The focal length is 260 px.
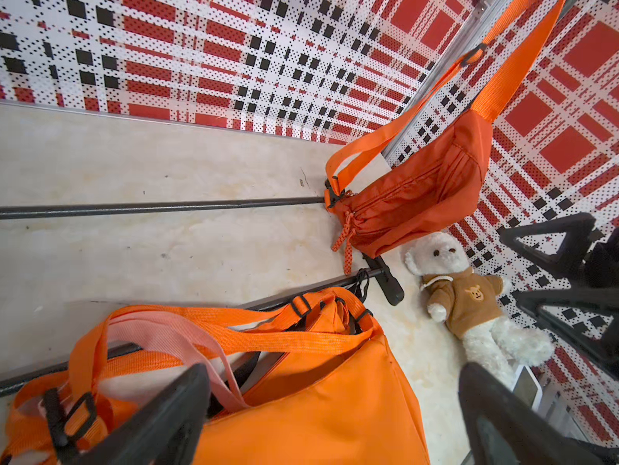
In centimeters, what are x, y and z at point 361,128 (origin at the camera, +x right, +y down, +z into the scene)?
(16.9, -30.8, 80.6)

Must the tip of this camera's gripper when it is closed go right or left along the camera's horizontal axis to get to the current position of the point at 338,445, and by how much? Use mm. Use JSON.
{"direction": "right", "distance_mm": 20}

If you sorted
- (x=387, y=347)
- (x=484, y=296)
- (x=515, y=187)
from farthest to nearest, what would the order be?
1. (x=515, y=187)
2. (x=484, y=296)
3. (x=387, y=347)

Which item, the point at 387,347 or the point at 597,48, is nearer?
the point at 387,347

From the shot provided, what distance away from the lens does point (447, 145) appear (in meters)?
0.358

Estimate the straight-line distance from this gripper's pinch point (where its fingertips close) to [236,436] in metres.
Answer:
0.177

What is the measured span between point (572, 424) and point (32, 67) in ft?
3.888

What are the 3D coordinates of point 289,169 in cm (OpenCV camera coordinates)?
(-4.3, -13.9, 61.6)

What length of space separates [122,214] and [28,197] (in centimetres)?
9.6

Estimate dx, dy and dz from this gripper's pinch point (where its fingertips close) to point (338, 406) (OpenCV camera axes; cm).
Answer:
(2.4, 13.1, 19.3)

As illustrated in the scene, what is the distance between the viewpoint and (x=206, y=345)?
0.295 m

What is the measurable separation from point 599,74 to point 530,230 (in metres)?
0.498

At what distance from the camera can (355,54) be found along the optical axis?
60.5 cm

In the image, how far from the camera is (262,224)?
0.490 meters

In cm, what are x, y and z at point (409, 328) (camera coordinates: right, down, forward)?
(19.7, 17.4, 49.5)

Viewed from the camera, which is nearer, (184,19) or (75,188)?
(75,188)

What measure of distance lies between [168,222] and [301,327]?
0.250m

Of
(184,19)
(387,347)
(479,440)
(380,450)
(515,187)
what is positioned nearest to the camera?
(479,440)

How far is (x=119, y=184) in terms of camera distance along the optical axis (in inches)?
16.61

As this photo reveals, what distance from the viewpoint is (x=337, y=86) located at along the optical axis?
2.160 ft

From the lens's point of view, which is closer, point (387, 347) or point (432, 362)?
point (387, 347)

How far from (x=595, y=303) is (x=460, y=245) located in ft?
1.343

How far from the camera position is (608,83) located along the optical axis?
450mm

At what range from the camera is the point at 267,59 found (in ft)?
1.807

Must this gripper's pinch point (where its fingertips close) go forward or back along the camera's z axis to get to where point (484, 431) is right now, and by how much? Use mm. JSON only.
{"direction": "back", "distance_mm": 19}

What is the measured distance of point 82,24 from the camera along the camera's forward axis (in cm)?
41.6
